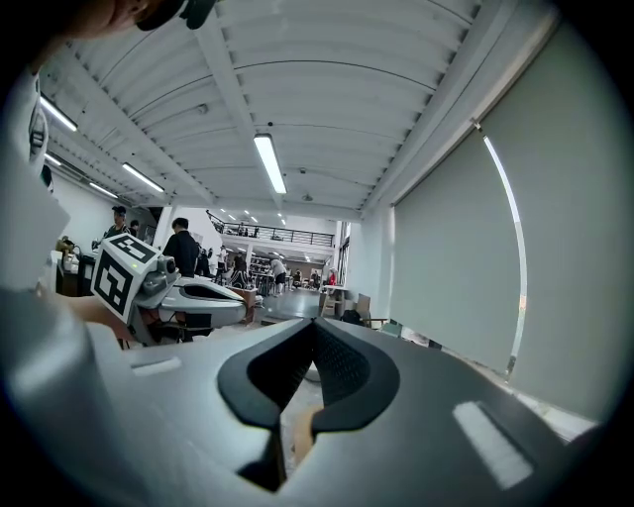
1. I need to know: is pixel (269, 316) over 1.9 m from the camera? Answer in JSON.
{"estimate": true}
2. I need to know: is pixel (255, 241) over 6.9 m from the camera? Answer in JSON.
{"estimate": false}
3. I need to know: is pixel (406, 262) over 3 m from the camera? Answer in JSON.
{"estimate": false}
4. I need to know: is pixel (315, 157) over 3 m from the camera? Answer in JSON.
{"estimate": false}
5. I need to know: is pixel (384, 263) over 5.5 m from the camera? Answer in JSON.
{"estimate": false}
